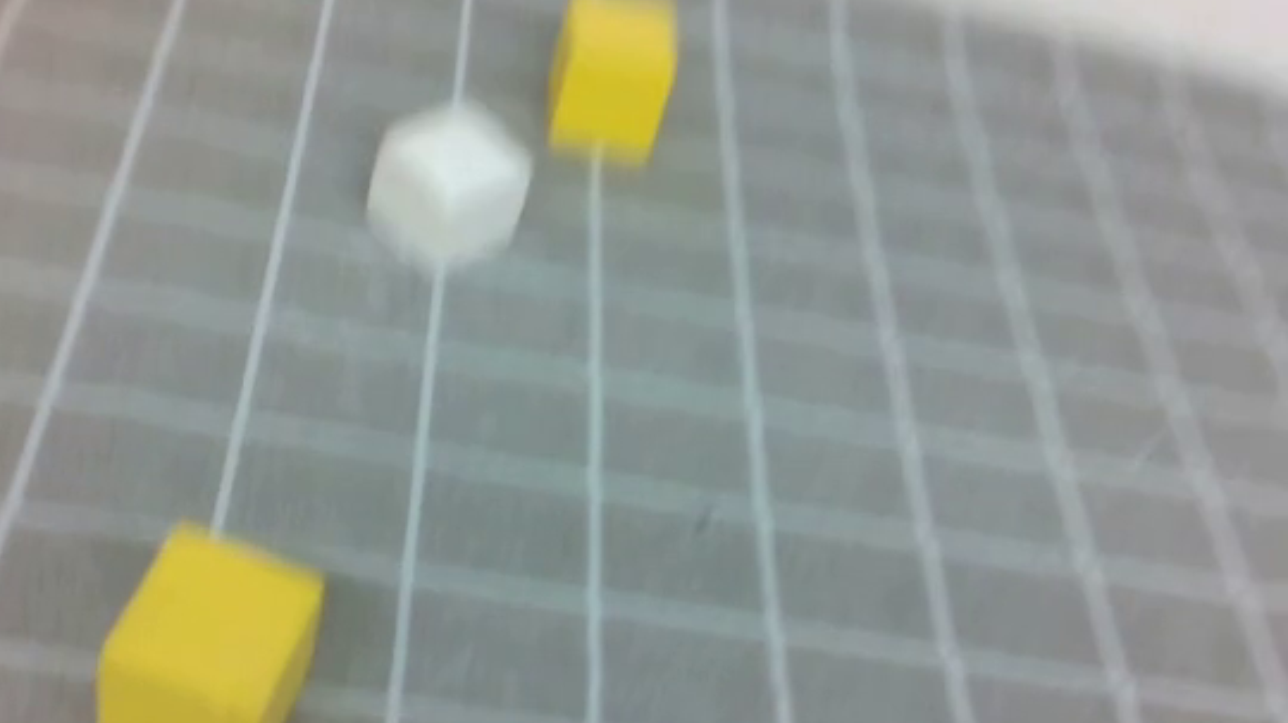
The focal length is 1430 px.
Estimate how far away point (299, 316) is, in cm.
41.4
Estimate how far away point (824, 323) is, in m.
0.465
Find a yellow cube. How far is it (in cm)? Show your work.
Pixel: (208, 650)
Edge pixels: (118, 624), (296, 692)
Size in pixels = sqrt((296 - 118)^2 + (692 - 624)^2) = 191 px
Actual size: about 4.1 cm
Distance from the camera = focal length * actual size / size in pixels = 1430 * 4.1 / 191 = 30.7 cm
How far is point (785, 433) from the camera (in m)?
0.427
